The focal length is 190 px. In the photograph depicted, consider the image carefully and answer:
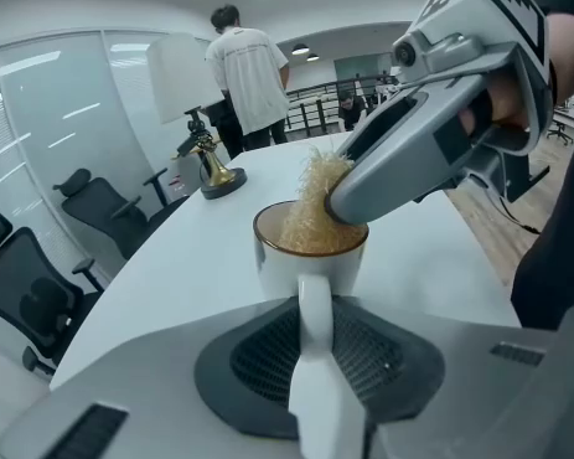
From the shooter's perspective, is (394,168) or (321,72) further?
(321,72)

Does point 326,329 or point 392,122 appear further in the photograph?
point 392,122

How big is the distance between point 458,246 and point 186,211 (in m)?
0.540

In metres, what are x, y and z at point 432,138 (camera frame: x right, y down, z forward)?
(0.061, -0.038, 0.059)

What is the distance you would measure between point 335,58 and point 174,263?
5.516 m

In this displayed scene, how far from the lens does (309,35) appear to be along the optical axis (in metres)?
2.649

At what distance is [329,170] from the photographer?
91 millimetres

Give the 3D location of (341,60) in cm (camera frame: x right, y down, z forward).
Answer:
(127.7, -425.3, 344.8)

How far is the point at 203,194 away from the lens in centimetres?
46.9

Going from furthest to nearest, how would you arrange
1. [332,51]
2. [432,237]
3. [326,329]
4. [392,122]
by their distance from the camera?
[332,51], [432,237], [392,122], [326,329]

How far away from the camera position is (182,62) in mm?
270

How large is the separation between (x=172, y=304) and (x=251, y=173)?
0.403 m

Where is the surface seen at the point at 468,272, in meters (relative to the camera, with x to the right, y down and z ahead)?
(0.178, 0.050, 0.137)

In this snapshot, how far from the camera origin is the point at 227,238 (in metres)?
0.318

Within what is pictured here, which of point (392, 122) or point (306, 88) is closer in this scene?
point (392, 122)

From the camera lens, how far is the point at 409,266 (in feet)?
0.564

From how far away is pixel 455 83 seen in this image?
0.054 metres

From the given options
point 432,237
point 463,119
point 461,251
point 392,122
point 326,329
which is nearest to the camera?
point 463,119

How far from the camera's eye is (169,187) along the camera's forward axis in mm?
1997

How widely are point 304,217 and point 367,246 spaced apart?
14.4cm

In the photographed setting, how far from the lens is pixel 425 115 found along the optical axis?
0.198 ft

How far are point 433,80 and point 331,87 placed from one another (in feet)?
16.693

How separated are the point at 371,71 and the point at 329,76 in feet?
3.687
